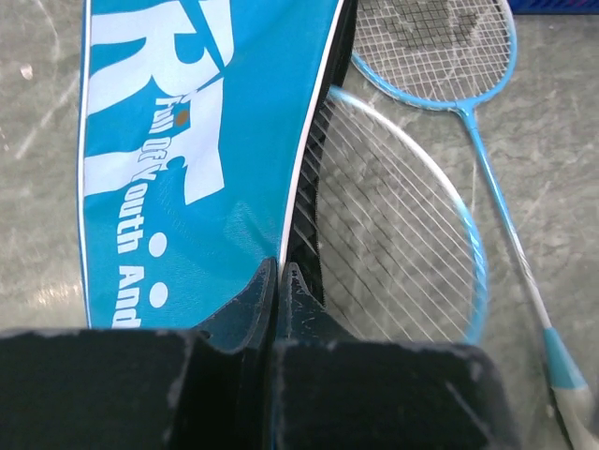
Measured from the camera, point x=26, y=112 is 26.9 cm away.
Measured from the camera, point x=398, y=380 is 3.2 cm away.
Measured from the camera, the bag at pixel x=187, y=122 is 21.9 cm away.
